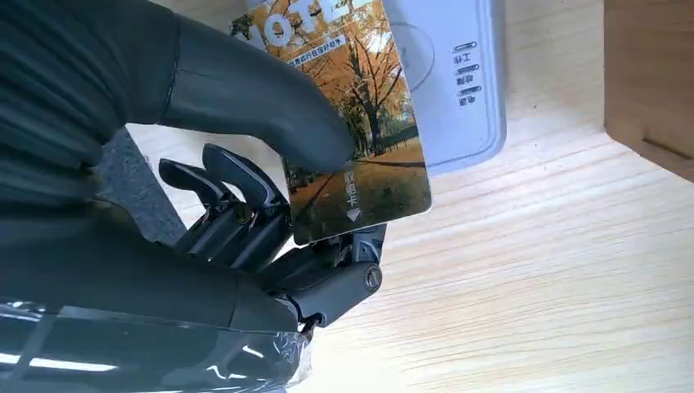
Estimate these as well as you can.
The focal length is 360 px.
What distance separates the sensor at (x=462, y=79) from the camera?
14.8cm
What distance separates the surface at (x=420, y=264) from the camera?
22.6cm
What distance separates the surface at (x=483, y=136) from the camera?
15.8cm
